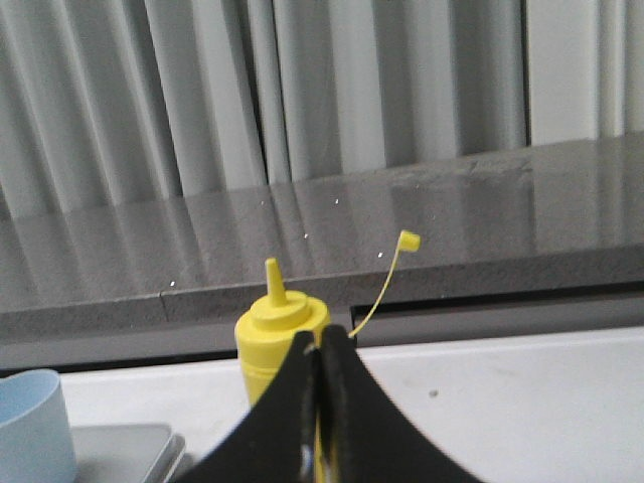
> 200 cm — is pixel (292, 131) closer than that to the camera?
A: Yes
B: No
A
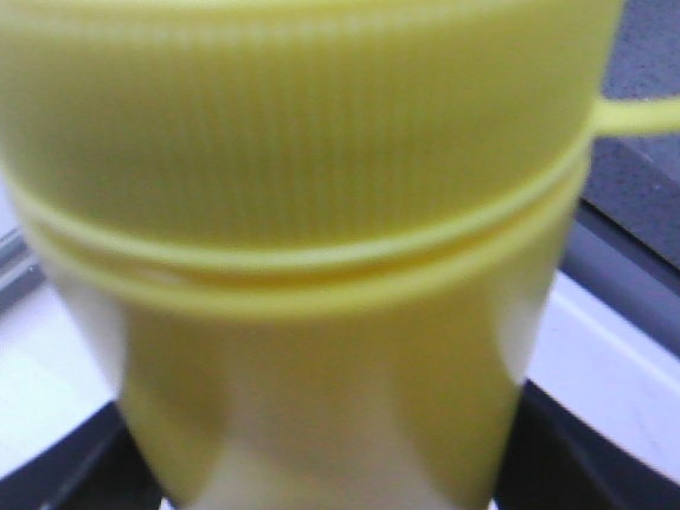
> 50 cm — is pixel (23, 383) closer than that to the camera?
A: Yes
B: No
A
